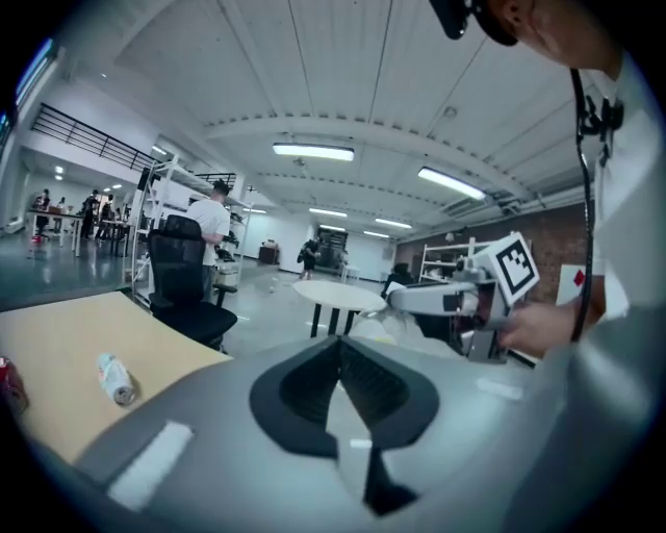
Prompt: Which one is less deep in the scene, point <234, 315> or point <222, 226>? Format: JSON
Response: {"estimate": "point <234, 315>"}

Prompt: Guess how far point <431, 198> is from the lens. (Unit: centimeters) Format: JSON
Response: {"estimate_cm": 311}

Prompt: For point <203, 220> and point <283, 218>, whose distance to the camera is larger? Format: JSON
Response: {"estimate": "point <283, 218>"}

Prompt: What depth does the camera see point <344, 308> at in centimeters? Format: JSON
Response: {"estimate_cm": 115}

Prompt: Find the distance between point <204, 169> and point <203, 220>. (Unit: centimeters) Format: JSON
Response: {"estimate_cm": 736}

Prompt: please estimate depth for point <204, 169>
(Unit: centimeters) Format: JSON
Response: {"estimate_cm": 533}

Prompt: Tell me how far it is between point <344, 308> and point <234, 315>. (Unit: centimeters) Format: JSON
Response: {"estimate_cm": 85}

